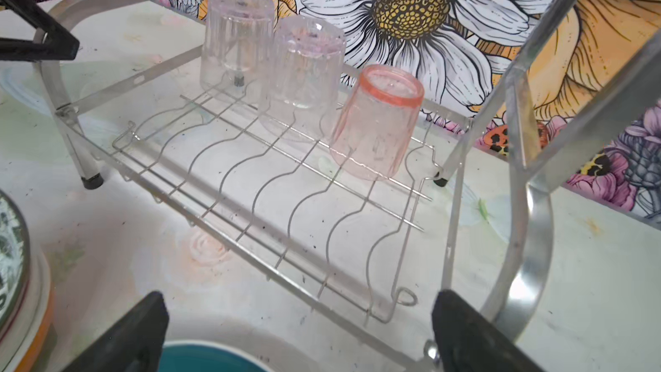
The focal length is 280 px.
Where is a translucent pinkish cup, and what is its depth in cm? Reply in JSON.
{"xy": [374, 110], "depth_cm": 23.7}
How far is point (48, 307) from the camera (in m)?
0.159
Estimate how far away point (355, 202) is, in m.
0.311
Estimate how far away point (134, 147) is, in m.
0.315
